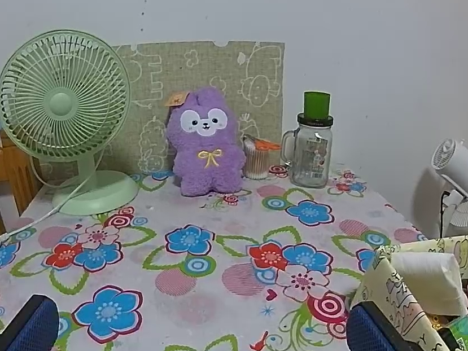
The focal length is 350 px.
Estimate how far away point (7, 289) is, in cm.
41.8
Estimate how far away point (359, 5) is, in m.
0.663
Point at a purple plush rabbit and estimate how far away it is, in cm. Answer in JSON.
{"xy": [206, 144], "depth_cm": 65.1}
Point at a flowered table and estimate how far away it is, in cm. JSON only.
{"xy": [174, 313], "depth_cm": 39.0}
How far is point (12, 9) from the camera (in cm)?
59.2
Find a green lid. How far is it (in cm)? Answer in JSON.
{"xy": [317, 106], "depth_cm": 62.4}
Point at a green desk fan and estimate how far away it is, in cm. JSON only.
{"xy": [64, 115], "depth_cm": 49.1}
